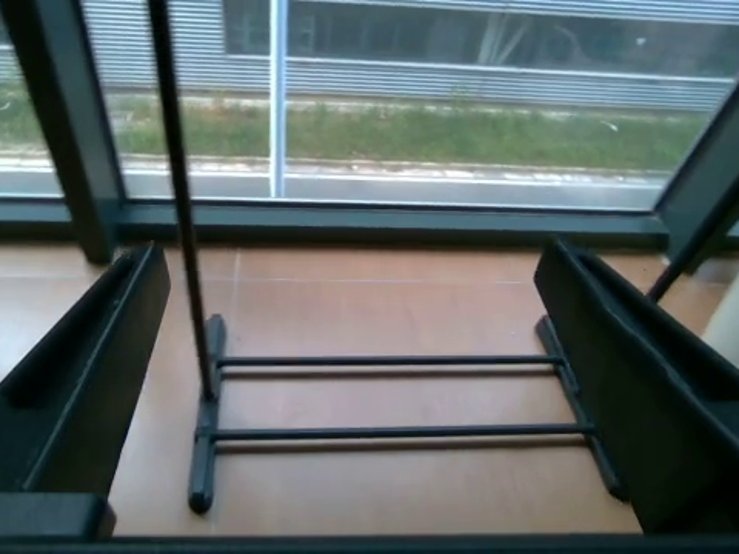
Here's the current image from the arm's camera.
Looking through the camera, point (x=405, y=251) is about 1.414 meters away.
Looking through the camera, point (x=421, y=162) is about 1.411 meters away.
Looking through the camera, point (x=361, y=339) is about 1.147 meters away.
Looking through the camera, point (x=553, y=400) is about 1.107 meters away.
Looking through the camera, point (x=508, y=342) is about 1.208 meters away.
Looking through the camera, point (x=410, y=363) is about 1.105 meters away.
